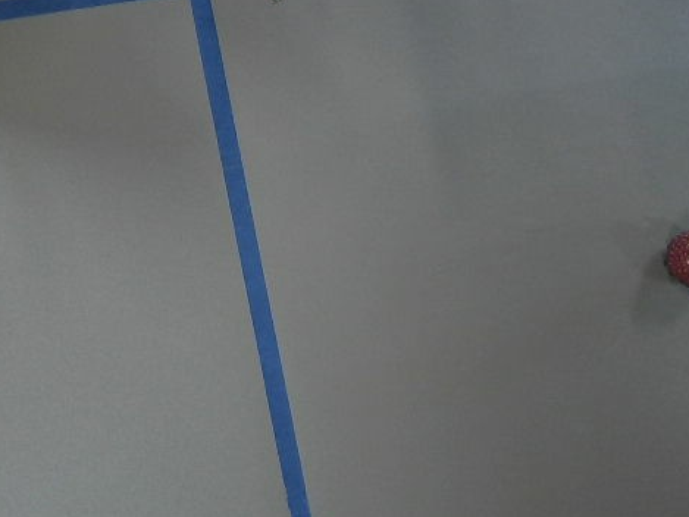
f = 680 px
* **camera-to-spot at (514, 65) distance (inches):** 13.8
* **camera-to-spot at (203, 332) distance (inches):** 13.0
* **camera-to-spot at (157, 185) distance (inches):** 12.9
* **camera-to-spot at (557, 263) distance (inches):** 13.9
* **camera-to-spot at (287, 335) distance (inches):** 13.2
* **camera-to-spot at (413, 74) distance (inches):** 13.5
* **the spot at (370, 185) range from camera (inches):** 13.4
